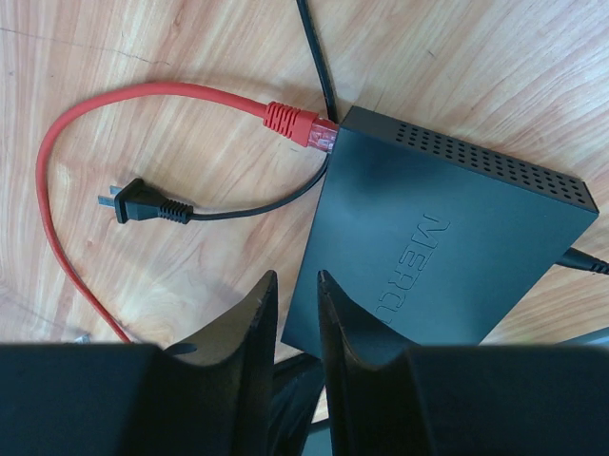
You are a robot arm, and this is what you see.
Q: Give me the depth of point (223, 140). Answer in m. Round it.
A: 0.19 m from the camera.
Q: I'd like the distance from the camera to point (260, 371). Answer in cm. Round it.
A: Point (260, 371) sits about 8 cm away.
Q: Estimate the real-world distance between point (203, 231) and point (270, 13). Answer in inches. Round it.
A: I'd say 5 in.
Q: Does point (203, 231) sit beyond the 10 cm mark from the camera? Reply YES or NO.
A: YES
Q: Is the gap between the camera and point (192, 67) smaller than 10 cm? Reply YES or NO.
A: NO
